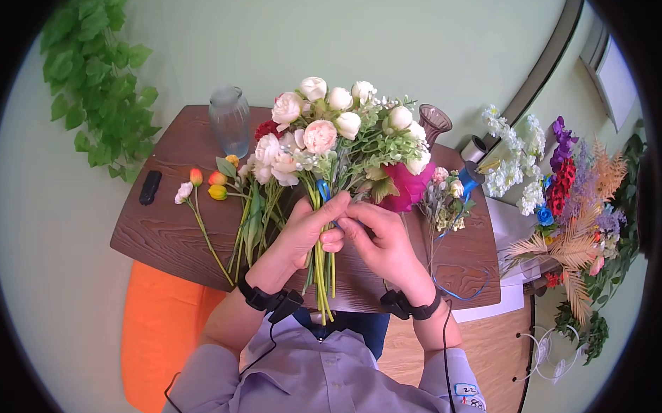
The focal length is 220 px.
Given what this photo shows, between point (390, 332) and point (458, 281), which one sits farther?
point (390, 332)

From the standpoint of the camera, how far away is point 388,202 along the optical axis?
34.3cm

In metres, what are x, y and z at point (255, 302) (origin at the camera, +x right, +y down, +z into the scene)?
(-0.115, 0.147, 0.293)

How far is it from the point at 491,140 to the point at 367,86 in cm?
84.4

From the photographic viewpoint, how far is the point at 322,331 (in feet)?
1.641

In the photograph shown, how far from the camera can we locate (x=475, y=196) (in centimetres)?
65.1

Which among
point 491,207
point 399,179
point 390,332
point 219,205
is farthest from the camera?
point 390,332

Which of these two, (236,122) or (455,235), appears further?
(455,235)

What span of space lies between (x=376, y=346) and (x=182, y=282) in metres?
0.715

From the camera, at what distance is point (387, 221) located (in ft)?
0.860

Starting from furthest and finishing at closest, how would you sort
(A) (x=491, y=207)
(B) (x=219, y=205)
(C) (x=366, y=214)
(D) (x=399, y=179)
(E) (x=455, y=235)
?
(A) (x=491, y=207) > (E) (x=455, y=235) > (B) (x=219, y=205) > (D) (x=399, y=179) > (C) (x=366, y=214)

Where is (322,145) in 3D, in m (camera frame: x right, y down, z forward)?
(-0.009, -0.061, 0.211)

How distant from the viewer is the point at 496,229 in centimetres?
82.6

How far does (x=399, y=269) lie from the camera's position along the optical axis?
26.7 cm

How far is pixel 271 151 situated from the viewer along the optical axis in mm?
225

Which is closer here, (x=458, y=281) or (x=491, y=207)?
(x=458, y=281)

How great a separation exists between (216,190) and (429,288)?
48.4 cm

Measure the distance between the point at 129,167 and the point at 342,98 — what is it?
0.795m

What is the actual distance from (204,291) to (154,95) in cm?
73.9

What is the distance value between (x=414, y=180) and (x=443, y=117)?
0.326 metres

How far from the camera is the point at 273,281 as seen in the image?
302mm

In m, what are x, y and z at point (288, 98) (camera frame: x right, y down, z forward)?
(-0.041, -0.108, 0.193)

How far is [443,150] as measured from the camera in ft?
2.570
